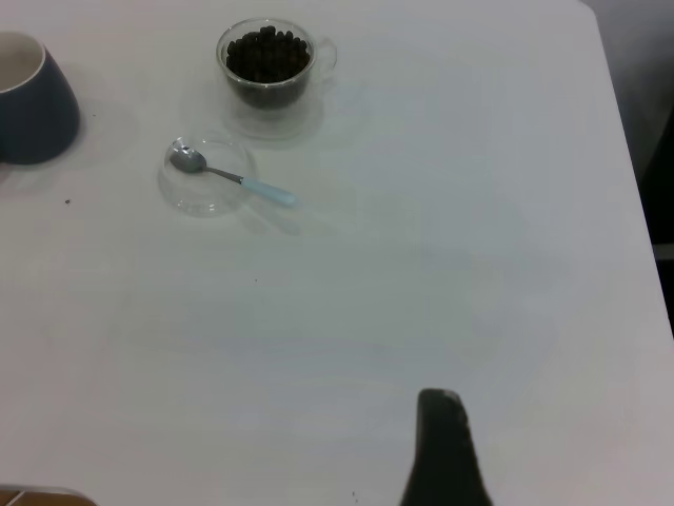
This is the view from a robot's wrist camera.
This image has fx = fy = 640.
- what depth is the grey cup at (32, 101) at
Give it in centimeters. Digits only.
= 53
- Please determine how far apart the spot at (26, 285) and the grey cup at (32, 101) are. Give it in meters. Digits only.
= 0.15
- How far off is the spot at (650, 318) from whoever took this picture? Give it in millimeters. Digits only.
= 516
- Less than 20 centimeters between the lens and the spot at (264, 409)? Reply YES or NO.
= NO.
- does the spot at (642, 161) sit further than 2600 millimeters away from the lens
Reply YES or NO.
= NO.
